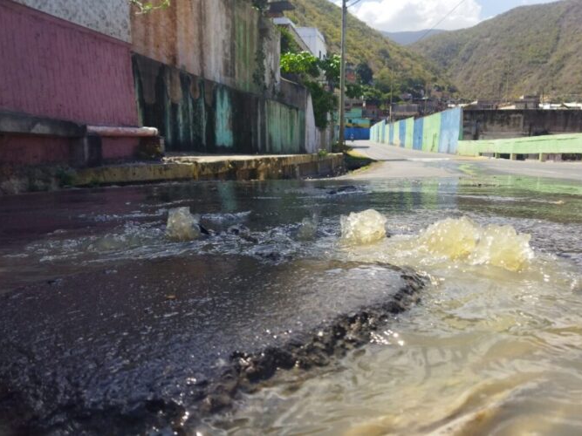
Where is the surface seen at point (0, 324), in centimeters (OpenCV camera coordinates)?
(-90, 33, 148)

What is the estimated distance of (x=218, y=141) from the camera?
12025 millimetres

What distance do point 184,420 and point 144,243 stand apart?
73.9 inches

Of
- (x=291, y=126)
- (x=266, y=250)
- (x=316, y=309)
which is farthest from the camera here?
(x=291, y=126)

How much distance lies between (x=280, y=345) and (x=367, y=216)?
71.6 inches

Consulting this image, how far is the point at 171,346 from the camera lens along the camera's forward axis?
4.25 ft

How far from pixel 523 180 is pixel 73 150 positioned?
7.57 meters

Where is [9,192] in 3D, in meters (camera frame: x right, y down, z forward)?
(-3.15, -0.29, 5.35)

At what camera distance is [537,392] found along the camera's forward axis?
3.92 feet

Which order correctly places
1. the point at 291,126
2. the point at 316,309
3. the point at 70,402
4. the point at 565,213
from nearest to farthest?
the point at 70,402 < the point at 316,309 < the point at 565,213 < the point at 291,126

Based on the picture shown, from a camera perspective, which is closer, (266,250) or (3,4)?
(266,250)

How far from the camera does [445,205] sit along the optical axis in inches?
188

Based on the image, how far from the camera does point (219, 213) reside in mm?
4013

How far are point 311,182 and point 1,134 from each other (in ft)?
15.3

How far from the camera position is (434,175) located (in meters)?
10.0

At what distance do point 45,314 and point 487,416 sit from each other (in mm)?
1352

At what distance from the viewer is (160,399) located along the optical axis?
1.07 meters

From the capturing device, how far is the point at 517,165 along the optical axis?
15335 millimetres

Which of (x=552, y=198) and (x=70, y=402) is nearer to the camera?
(x=70, y=402)

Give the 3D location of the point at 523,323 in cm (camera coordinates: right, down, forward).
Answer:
(82, 37, 163)

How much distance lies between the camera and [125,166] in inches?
260

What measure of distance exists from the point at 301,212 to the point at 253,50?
1254cm

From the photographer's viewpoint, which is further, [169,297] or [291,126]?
[291,126]
